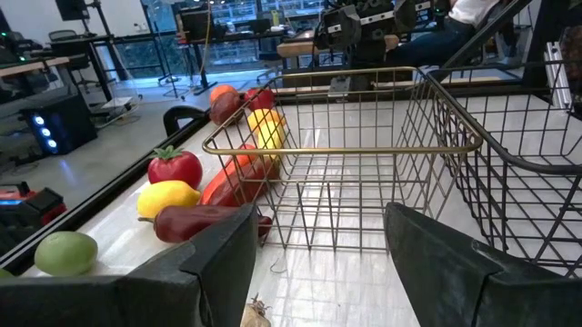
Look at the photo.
1. To centre the lemon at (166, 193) in the photo, should the camera be panned left or right?
left
2. If the lemon were pushed a little toward the left edge of the frame, would it get farther from the centre?
yes
